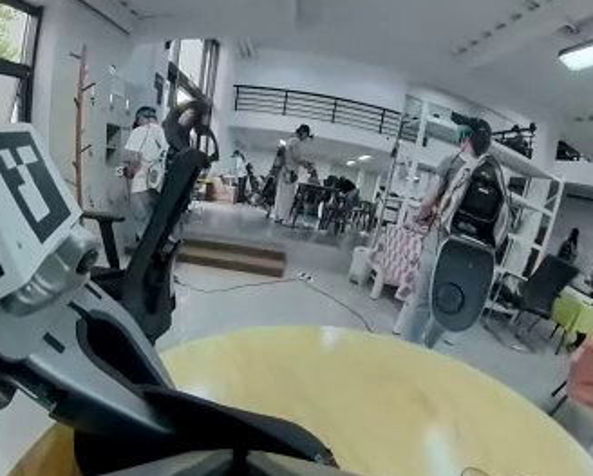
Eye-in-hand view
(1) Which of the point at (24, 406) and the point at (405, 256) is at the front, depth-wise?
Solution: It looks like the point at (24, 406) is nearer.
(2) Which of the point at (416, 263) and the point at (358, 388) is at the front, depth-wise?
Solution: It looks like the point at (358, 388) is nearer.
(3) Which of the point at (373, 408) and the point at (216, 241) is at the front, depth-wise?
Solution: It looks like the point at (373, 408) is nearer.
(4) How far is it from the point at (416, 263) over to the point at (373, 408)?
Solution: I get 186cm.
